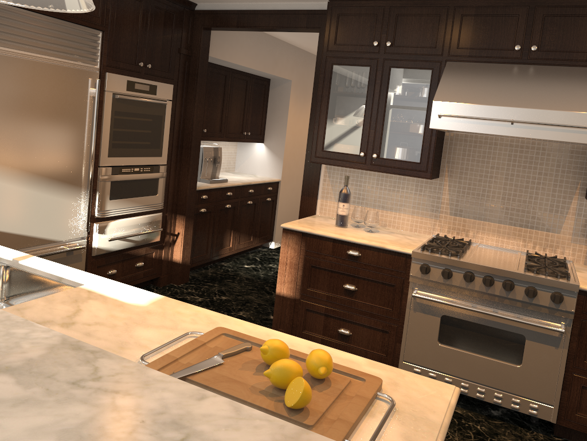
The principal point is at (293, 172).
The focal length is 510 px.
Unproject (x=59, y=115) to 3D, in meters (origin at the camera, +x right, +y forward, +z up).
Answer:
(-1.59, 3.45, 0.39)

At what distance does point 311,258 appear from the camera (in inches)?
137

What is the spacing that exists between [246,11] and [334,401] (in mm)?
3670

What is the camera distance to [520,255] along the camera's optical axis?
335cm

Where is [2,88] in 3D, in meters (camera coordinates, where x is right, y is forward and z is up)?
(-1.76, 3.07, 0.51)

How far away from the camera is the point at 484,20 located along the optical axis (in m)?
3.24

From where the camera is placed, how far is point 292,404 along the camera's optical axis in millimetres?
1177

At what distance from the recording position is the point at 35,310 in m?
1.64

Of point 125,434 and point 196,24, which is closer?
point 125,434

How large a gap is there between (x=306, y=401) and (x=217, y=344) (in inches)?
16.6

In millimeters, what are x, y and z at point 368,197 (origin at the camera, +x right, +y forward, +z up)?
(583, 3917, -195)

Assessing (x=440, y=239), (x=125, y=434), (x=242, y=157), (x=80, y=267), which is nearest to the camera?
(x=125, y=434)

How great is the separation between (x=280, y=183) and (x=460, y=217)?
3.18 metres

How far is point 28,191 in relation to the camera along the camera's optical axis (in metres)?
3.32

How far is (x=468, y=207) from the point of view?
360cm

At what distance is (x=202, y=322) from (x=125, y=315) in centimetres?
25

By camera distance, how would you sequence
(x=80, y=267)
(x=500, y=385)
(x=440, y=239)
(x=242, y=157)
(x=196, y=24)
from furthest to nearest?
1. (x=242, y=157)
2. (x=196, y=24)
3. (x=80, y=267)
4. (x=440, y=239)
5. (x=500, y=385)

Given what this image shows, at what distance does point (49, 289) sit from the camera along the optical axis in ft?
6.70

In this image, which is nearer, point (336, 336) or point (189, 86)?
point (336, 336)

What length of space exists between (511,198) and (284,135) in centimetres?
345

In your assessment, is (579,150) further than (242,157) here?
No

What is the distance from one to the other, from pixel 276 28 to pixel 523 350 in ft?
9.73

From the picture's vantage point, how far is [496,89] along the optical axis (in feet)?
9.97
